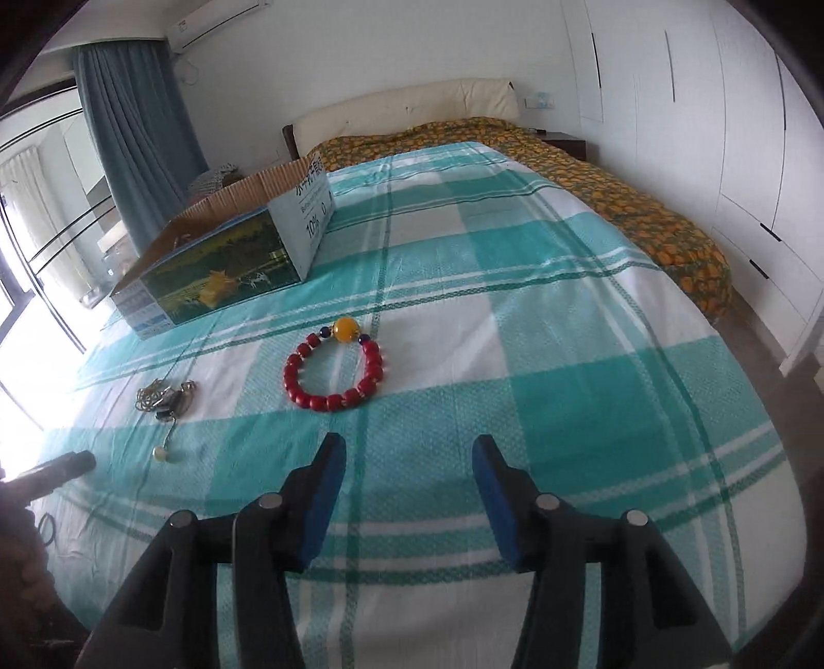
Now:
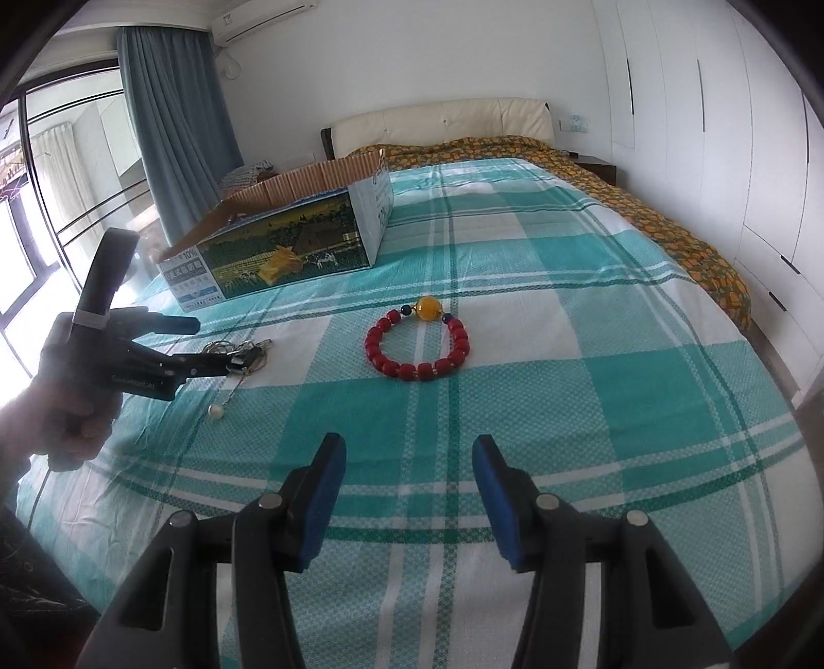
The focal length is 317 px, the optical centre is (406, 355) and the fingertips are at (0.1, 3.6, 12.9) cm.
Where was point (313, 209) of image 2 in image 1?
[237, 232]
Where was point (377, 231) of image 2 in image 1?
[307, 243]
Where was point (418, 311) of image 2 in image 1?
[335, 333]
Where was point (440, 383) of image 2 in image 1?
[350, 415]
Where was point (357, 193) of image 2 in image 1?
[278, 209]
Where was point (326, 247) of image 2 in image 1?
[256, 267]
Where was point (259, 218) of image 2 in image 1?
[189, 246]
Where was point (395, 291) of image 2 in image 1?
[321, 308]
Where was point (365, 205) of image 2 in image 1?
[288, 220]
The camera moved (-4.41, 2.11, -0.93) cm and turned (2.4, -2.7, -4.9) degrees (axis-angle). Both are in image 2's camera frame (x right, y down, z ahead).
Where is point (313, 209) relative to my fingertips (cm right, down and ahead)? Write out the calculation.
Same point in image 1: (237, 232)
Lens distortion: too large to triangulate
Depth ≈ 25.5 cm
Right of the camera ≈ -8.3 cm
Down from the camera ≈ -13.2 cm
From the fingertips = (right, down, depth) - fingertips = (-8.3, -13.2, 25.5) - (0.1, 3.6, 12.9) = (-8.4, -16.8, 12.6) cm
Between the fingers? no
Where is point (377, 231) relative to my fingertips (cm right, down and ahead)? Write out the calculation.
Same point in image 1: (307, 243)
Lens distortion: too large to triangulate
Depth ≈ 29.8 cm
Right of the camera ≈ -2.8 cm
Down from the camera ≈ -12.4 cm
From the fingertips = (right, down, depth) - fingertips = (-2.8, -12.4, 29.8) - (0.1, 3.6, 12.9) = (-2.9, -16.0, 16.9) cm
Between the fingers? no
